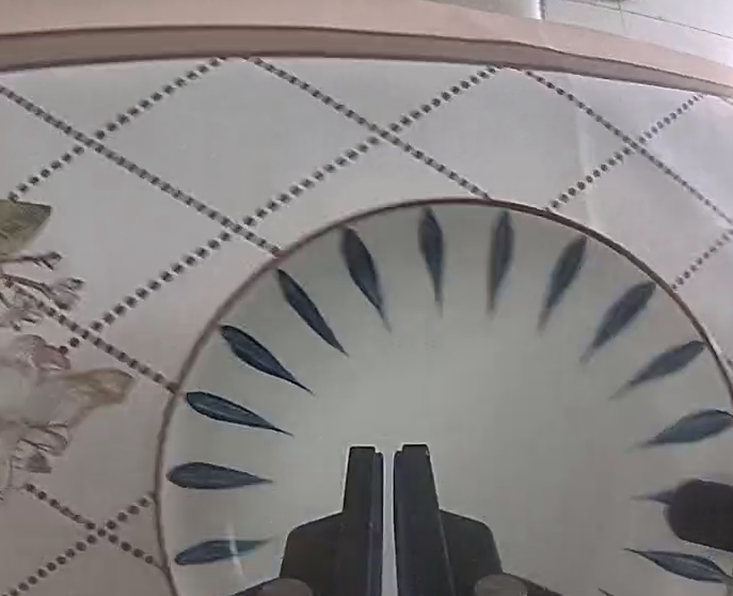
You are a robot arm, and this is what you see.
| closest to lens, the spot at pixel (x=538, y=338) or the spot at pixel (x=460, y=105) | the spot at pixel (x=538, y=338) |
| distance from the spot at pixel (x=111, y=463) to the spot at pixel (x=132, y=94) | 0.130 m |
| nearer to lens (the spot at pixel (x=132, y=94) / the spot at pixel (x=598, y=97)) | the spot at pixel (x=132, y=94) |
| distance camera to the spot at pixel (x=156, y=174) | 0.217 m |
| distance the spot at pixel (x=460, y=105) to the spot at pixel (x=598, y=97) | 0.063 m |
